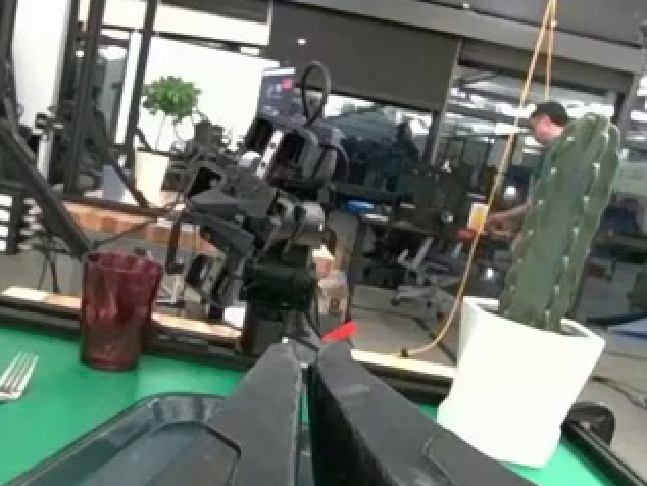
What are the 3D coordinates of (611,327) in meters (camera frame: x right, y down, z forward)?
(2.219, 0.664, 5.398)

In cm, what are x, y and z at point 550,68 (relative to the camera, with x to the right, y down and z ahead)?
(163.5, -126.9, 509.4)

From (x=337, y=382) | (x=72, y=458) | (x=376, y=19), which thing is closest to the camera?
(x=337, y=382)

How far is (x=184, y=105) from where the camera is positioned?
2.784 meters

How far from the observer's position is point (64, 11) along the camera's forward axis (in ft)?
13.450

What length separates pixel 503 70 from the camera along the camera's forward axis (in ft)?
16.686

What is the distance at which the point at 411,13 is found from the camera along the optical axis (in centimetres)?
502.6

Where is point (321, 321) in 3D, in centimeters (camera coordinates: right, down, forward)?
(-0.5, 9.8, 83.4)

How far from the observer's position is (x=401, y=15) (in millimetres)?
5024

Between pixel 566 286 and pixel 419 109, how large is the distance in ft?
15.031

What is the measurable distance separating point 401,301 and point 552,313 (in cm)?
431.0

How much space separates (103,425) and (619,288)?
5.427m

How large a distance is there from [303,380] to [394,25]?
523.8cm

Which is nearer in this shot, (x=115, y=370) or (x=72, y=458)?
(x=72, y=458)

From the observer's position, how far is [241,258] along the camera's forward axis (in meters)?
0.635

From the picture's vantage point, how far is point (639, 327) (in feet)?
17.655

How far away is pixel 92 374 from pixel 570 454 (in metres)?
0.511

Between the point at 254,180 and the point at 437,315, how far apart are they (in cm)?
448.1

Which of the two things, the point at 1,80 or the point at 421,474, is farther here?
the point at 1,80

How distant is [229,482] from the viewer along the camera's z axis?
62 mm

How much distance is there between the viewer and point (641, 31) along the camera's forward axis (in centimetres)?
504.7

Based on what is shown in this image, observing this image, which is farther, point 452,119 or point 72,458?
point 452,119

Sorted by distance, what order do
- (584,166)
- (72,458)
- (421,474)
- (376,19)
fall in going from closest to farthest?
(421,474)
(72,458)
(584,166)
(376,19)
